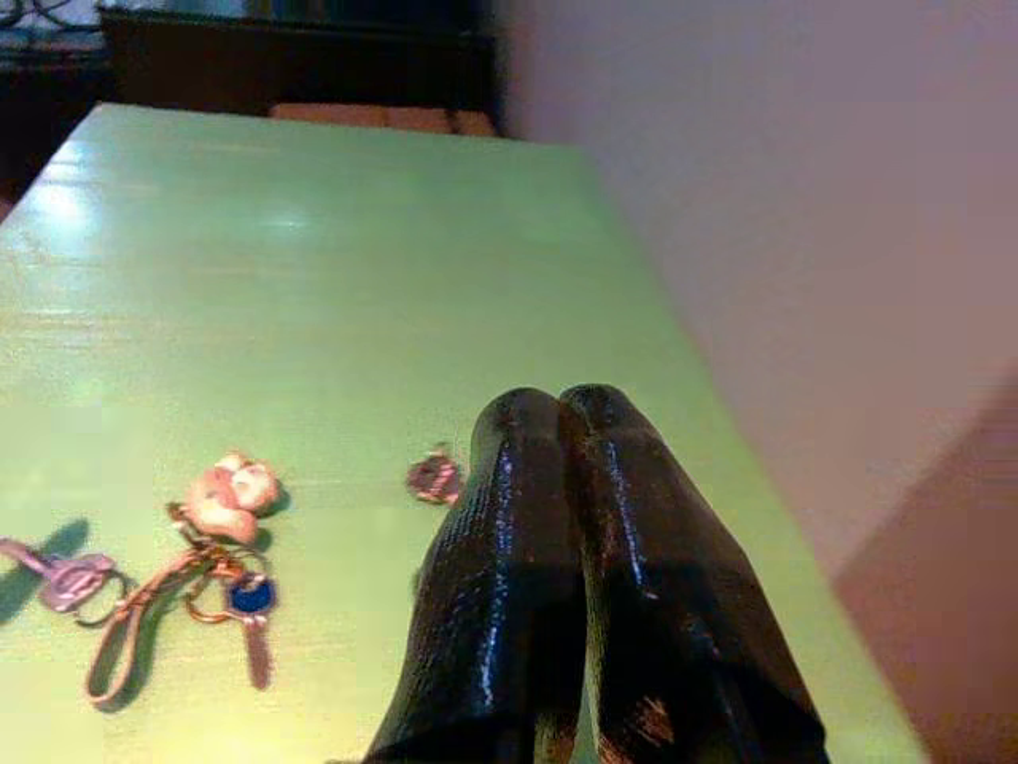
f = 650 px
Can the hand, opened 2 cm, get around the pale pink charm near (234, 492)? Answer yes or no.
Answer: No.
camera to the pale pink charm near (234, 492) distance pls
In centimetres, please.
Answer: 28.3
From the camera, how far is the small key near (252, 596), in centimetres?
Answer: 25.4
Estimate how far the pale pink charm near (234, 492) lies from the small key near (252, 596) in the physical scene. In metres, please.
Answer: 0.049
